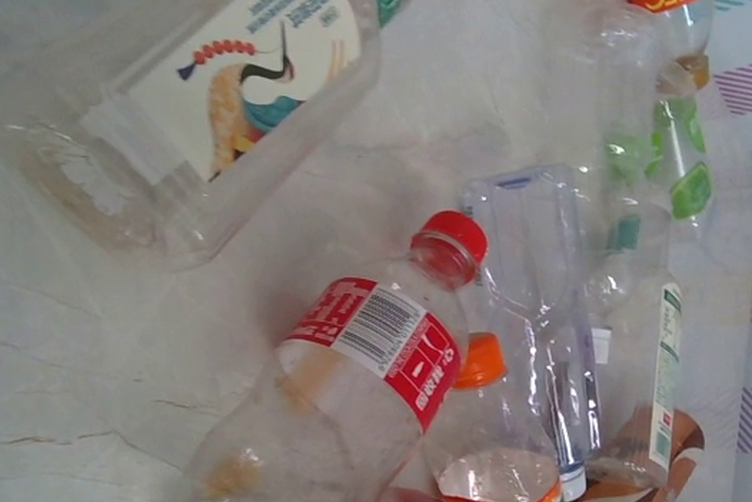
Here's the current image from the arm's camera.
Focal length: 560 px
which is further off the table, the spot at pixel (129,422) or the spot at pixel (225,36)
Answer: the spot at pixel (225,36)
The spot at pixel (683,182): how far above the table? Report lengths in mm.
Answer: 49 millimetres
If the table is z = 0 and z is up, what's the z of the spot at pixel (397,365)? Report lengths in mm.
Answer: 59 millimetres
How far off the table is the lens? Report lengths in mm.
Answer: 190 millimetres
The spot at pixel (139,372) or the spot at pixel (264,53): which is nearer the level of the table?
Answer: the spot at pixel (139,372)
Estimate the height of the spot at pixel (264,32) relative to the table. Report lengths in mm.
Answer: 60 millimetres
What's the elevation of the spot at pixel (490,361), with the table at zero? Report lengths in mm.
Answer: 41 millimetres
